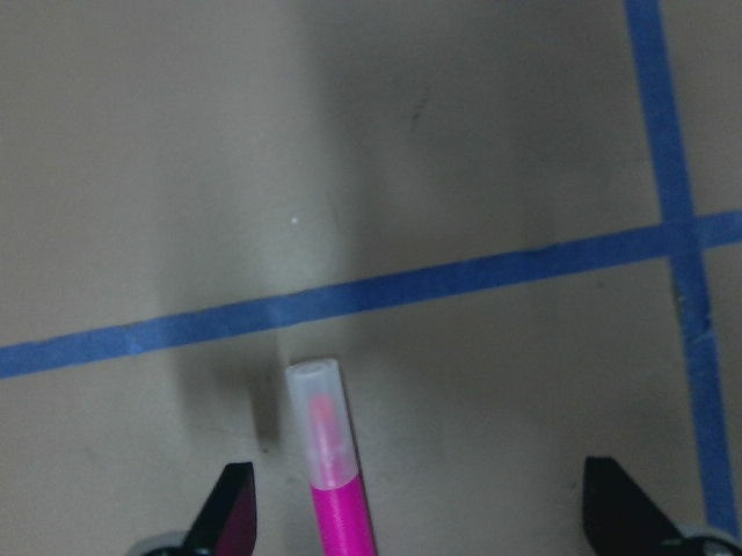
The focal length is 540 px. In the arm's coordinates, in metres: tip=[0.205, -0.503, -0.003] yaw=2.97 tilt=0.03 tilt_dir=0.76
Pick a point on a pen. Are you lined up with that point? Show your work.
Pen: at (334, 462)
Going straight down, the gripper lands at: (413, 457)
Gap right in the picture ≈ -0.025 m
Gap up in the picture ≈ 0.000 m
Picture right, in the arm's axes = (cos(yaw), sin(yaw)) = (cos(2.97), sin(2.97)) = (-0.985, 0.171)
Picture up, in the arm's axes = (-sin(yaw), cos(yaw)) = (-0.171, -0.985)
Move = gap right × picture right + gap up × picture up = -0.025 × (-0.985, 0.171) + 0.000 × (-0.171, -0.985) = (0.025, -0.004) m
New position = tip + move = (0.205, -0.503) + (0.025, -0.004) = (0.230, -0.507) m
Distance to move = √(0.025² + (-0.004)²) = 0.025 m
Lined up (within 0.02 m)? 0.025 ≥ 0.02, so no
